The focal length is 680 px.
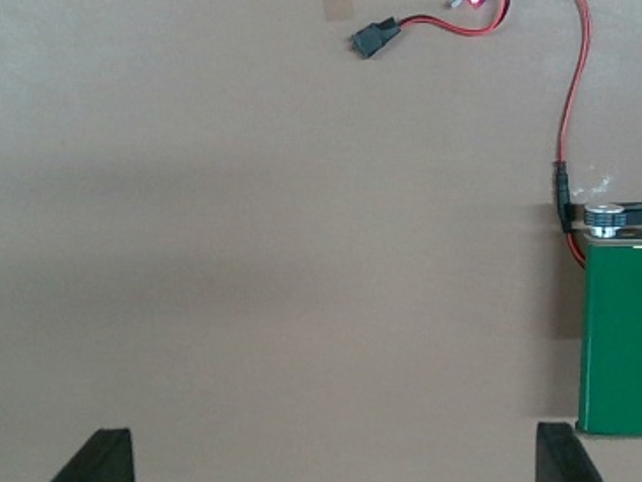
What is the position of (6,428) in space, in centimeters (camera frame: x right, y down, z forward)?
(-27.7, 16.4, 64.3)

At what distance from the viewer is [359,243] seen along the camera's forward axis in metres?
0.570

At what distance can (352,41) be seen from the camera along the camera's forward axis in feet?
1.733

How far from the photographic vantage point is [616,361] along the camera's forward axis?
503mm

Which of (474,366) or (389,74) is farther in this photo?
(474,366)

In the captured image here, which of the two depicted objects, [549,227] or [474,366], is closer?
[549,227]

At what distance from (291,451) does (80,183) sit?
0.963ft

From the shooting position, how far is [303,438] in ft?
2.033

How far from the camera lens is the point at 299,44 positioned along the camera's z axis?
534mm

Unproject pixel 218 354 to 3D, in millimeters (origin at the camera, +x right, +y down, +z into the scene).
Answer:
(-87, 97, 607)

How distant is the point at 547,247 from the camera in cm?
55.5

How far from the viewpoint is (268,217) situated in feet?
1.878

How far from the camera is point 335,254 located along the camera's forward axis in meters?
0.575

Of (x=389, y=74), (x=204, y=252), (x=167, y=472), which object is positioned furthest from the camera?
(x=167, y=472)

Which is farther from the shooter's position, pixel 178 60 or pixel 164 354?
pixel 164 354

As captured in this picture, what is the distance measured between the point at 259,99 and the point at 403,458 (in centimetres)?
33.6

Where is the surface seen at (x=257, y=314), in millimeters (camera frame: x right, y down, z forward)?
(-53, 61, 594)

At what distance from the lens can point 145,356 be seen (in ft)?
2.014

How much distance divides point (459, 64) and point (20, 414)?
1.599 feet

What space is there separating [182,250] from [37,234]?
0.402ft

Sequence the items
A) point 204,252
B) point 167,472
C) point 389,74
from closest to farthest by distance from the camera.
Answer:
point 389,74 < point 204,252 < point 167,472

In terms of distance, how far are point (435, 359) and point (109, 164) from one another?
1.044 ft

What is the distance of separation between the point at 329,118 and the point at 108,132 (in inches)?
7.16
